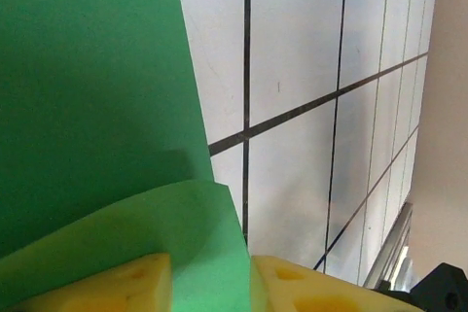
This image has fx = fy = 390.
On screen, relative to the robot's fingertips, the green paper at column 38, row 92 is higher.
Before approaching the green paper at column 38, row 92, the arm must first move 3.0 cm left and 4.9 cm up.
